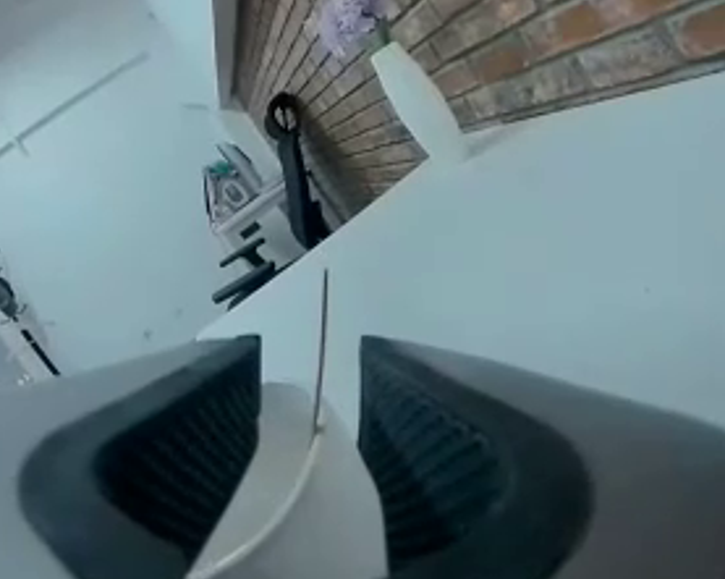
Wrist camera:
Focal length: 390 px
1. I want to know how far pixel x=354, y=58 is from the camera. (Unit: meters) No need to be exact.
0.9m.
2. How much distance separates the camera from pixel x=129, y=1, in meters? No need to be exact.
Somewhere near 2.2m.
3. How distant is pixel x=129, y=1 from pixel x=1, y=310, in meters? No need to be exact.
I'd say 2.6m.
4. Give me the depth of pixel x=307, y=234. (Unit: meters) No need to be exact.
Close to 1.5m.
